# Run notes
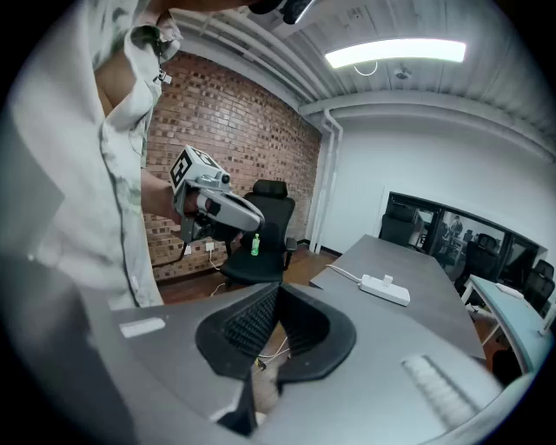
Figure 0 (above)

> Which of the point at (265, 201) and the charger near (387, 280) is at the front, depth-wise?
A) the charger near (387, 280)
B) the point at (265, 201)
A)
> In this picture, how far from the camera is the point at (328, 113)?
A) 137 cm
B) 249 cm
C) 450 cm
A)
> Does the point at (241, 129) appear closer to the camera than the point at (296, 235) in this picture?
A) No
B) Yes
B)
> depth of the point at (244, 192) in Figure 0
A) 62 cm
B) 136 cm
B)
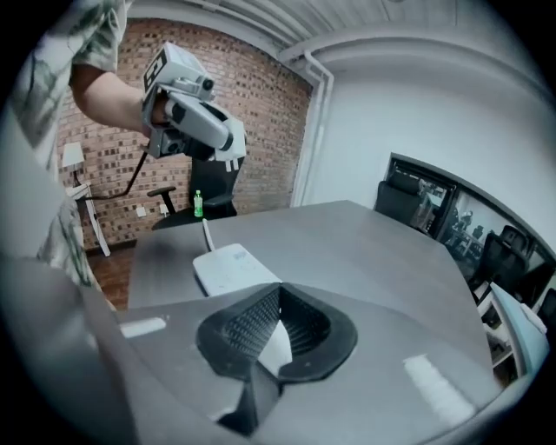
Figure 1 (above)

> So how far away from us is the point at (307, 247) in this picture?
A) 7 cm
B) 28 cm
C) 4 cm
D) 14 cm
B)
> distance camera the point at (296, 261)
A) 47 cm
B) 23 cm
B)
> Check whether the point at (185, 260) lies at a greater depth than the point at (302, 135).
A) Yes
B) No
B)
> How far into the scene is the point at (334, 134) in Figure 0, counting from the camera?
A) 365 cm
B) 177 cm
B)
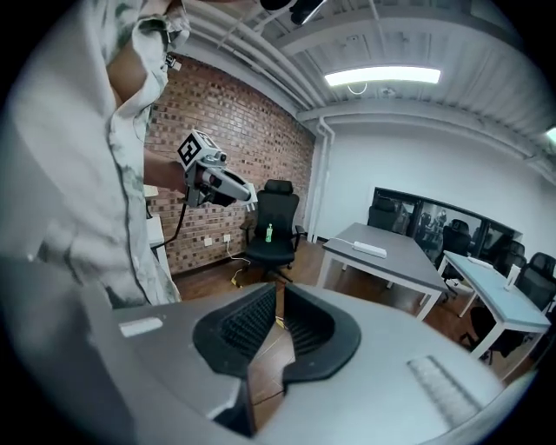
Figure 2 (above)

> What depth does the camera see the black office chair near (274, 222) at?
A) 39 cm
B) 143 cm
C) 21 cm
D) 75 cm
B)
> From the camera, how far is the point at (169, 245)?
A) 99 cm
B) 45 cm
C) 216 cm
A)
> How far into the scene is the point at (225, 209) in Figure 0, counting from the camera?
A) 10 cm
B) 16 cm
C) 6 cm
B)
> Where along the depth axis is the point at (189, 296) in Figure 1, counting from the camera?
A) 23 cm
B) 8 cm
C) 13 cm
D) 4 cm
C)
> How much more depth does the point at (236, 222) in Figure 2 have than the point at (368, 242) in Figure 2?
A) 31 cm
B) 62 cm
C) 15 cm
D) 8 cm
B)
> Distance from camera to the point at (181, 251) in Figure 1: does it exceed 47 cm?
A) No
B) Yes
A)
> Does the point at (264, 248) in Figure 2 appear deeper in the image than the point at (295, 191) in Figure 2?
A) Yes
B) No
B)
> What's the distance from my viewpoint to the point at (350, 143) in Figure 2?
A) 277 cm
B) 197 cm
B)
